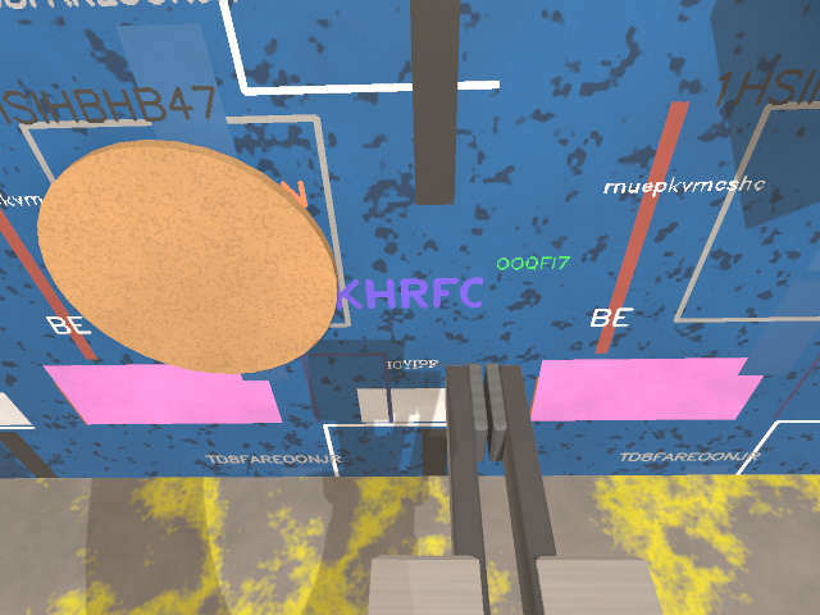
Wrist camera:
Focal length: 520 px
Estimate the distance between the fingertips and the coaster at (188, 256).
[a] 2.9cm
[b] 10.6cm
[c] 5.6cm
[b]
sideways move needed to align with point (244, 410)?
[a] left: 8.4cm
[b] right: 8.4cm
[a]
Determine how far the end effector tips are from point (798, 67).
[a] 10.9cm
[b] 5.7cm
[a]
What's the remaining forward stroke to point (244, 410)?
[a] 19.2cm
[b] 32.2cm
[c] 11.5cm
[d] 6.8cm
[d]
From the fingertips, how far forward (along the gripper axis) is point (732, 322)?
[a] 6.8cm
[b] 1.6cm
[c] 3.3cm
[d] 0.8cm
[a]
